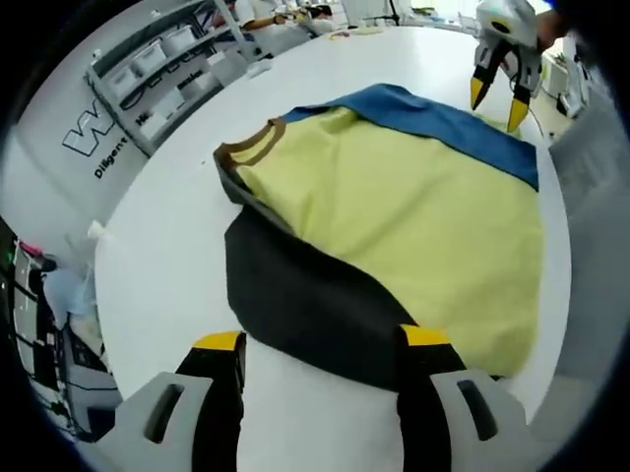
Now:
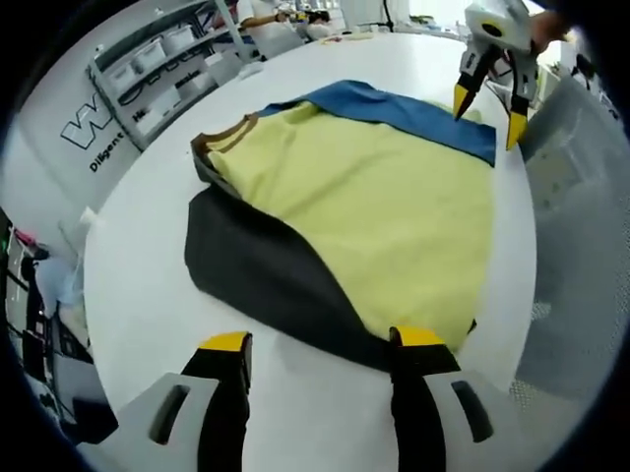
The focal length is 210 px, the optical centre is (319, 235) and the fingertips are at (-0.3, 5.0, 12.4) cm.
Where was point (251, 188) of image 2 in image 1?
[300, 214]
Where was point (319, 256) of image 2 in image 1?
[396, 302]
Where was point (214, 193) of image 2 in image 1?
[255, 222]
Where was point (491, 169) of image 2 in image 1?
[536, 194]
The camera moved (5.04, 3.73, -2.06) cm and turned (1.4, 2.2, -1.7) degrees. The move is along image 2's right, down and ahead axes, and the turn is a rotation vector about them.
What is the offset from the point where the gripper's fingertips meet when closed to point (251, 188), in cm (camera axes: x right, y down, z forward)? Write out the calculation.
Match in image 1: (300, 214)
Lens distortion: too large to triangulate
Depth by eye ≈ 22.2 cm
Right of the camera ≈ -7.6 cm
Down from the camera ≈ -5.3 cm
Offset = (right, down, depth) - fingertips = (-7.6, -5.3, 22.2) - (-0.3, 5.0, 12.4) = (-7.3, -10.3, 9.8) cm
Would the fingertips close on that exact spot? no
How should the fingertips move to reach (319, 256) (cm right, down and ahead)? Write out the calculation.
Match in image 1: (396, 302)
Lens distortion: too large to triangulate
Depth by eye ≈ 15.9 cm
Right of the camera = (x - centre x) × depth / focal length = (319 - 319) × 15.9 / 210 = 0.0 cm
Down from the camera = (y - centre y) × depth / focal length = (256 - 235) × 15.9 / 210 = 1.6 cm
Offset = (right, down, depth) - fingertips = (0.0, 1.6, 15.9) - (-0.3, 5.0, 12.4) = (0.3, -3.4, 3.5) cm
Would the fingertips close on that exact spot? no
